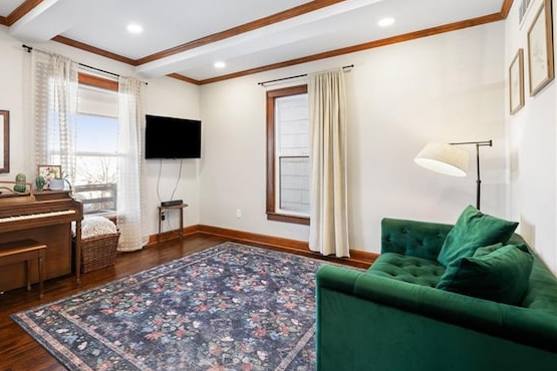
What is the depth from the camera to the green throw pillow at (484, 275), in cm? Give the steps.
Opposite edges: (436, 285), (529, 285)
Real size parallel to the image plane ≈ 37.5 cm
Apparent size = 529 - 436 = 93 px
Focal length ≈ 300 px
Depth = focal length * real size / apparent size = 300 * 37.5 / 93 = 121.0 cm
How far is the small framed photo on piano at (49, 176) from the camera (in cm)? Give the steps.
Opposite edges: (36, 177), (62, 177)
Real size parallel to the image plane ≈ 28.6 cm
Apparent size = 62 - 36 = 26 px
Depth = focal length * real size / apparent size = 300 * 28.6 / 26 = 330.0 cm
